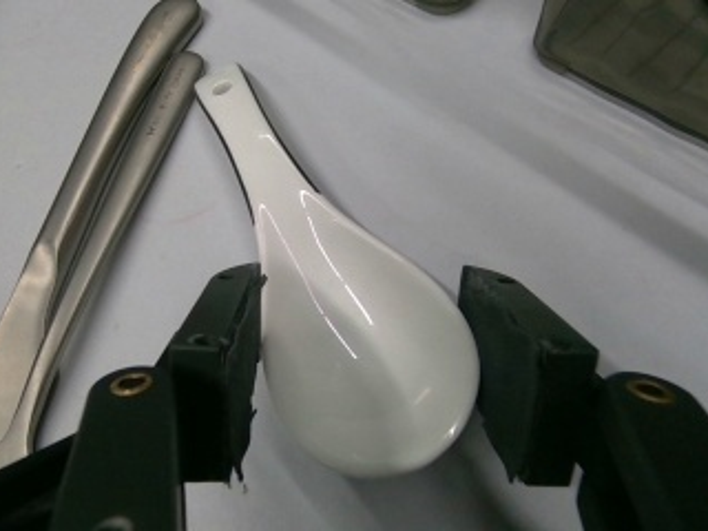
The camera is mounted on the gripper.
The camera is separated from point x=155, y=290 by 13 cm.
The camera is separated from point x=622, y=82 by 13 cm.
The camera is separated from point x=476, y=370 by 8 cm.
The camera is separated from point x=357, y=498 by 10 cm.
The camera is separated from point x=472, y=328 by 9 cm.
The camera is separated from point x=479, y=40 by 15 cm.
